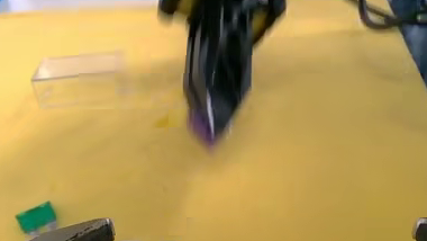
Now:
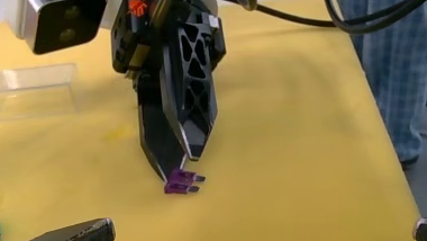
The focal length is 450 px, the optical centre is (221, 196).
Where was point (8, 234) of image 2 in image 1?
[62, 219]
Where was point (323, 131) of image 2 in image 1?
[375, 123]
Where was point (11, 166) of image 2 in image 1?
[63, 152]
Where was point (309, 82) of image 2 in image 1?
[358, 74]
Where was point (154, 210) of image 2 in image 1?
[208, 198]
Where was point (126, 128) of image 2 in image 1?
[174, 117]
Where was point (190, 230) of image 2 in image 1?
[245, 219]
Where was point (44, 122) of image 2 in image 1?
[92, 109]
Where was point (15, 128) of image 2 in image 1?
[64, 115]
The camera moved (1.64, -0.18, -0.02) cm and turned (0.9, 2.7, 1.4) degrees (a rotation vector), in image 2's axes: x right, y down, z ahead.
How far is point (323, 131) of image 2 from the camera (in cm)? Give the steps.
Same point in image 1: (375, 123)
Lens distortion: small
Corrected for the turn = (375, 123) rotated by (-0.9, -2.7, -1.4) degrees = (350, 128)
Disparity in x = 350 - 323 = 27 px
Pixels from centre = 350 - 221 = 129 px
Depth = (focal length × move right - pixels from centre × move ahead) / disparity = (450 × 1.64 - 129 × (-0.02)) / 27 = (738 - (-2.58)) / 27 = 740.58 / 27 = 27.4 cm
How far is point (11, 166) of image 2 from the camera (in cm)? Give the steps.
Same point in image 1: (63, 152)
Lens distortion: small
Corrected for the turn = (63, 152) rotated by (-0.9, -2.7, -1.4) degrees = (38, 163)
Disparity in x = 38 - 11 = 27 px
Pixels from centre = 38 - 221 = -183 px
Depth = (focal length × move right - pixels from centre × move ahead) / disparity = (450 × 1.64 - (-183) × (-0.02)) / 27 = (738 - 3.66) / 27 = 734.34 / 27 = 27.2 cm
